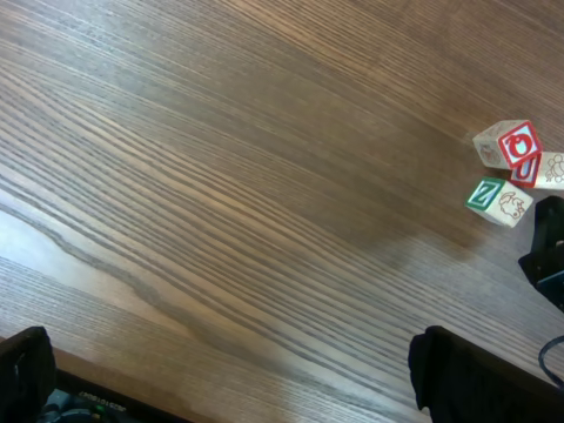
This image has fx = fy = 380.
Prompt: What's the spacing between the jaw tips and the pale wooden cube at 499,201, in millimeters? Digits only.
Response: 306

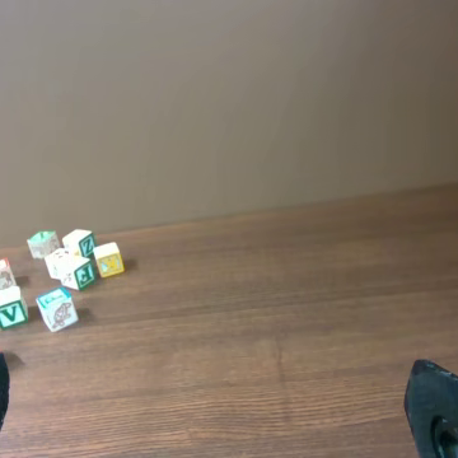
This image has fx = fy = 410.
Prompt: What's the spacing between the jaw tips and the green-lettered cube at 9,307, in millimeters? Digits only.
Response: 403

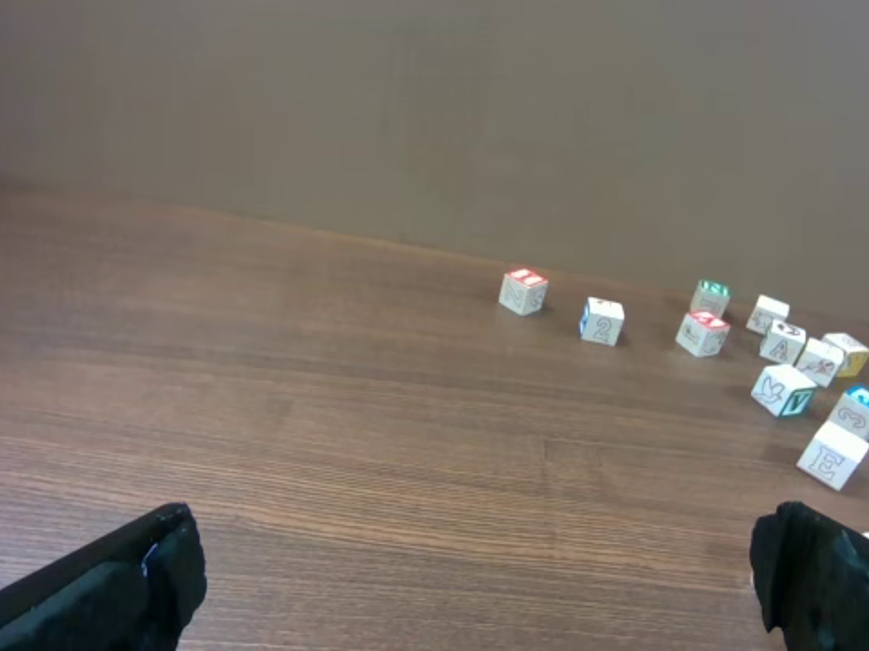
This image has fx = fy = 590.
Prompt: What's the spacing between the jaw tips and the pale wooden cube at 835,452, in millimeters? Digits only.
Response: 382

